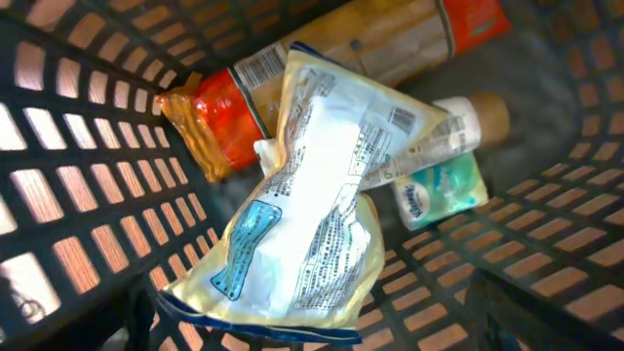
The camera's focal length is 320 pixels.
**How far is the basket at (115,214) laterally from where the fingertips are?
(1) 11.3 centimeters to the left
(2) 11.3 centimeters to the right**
(1)

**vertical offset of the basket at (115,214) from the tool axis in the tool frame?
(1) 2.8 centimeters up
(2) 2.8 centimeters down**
(2)

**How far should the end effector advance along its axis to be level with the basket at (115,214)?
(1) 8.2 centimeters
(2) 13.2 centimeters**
(1)

